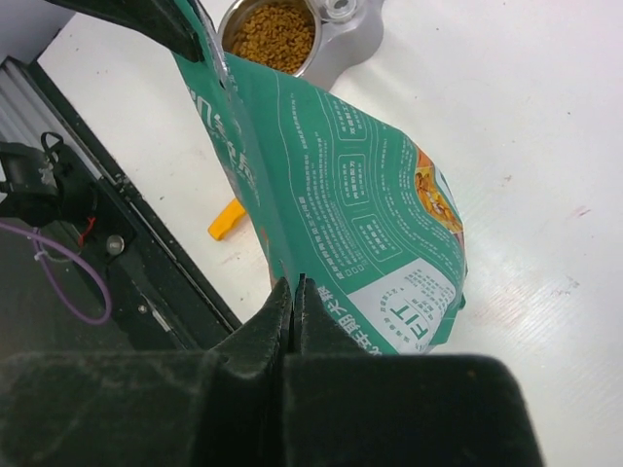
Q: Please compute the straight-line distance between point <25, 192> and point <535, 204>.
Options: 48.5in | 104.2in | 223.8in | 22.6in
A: 22.6in
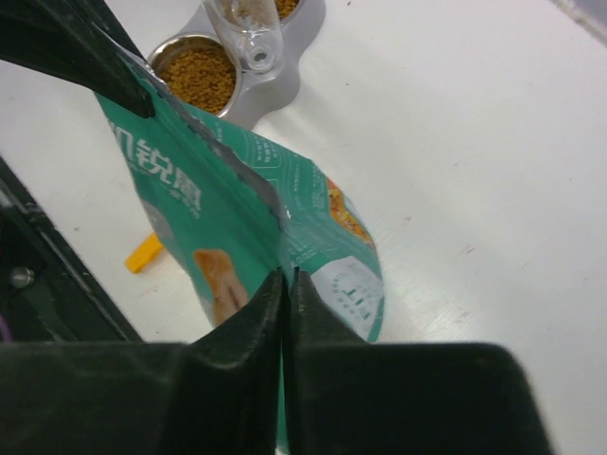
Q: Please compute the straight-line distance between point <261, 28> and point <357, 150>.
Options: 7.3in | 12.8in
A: 7.3in
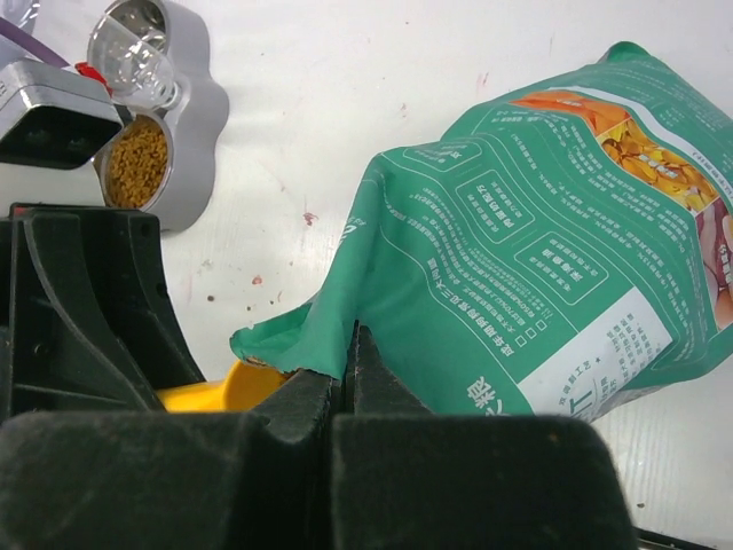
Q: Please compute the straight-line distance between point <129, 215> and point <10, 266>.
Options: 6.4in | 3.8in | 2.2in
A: 2.2in
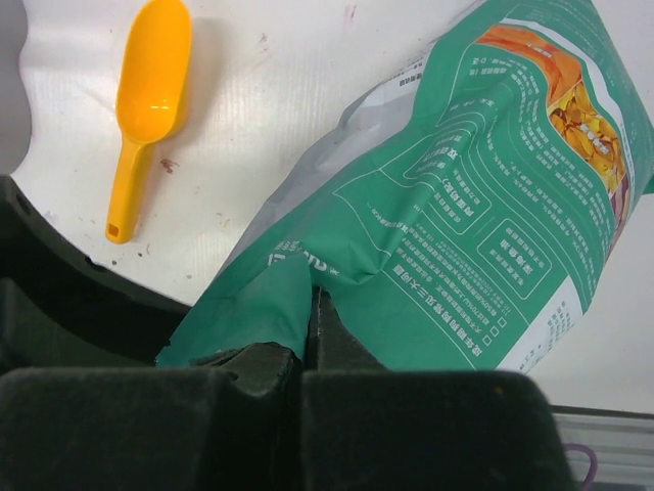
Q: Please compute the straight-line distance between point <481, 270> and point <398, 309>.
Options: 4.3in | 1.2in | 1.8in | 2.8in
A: 1.8in
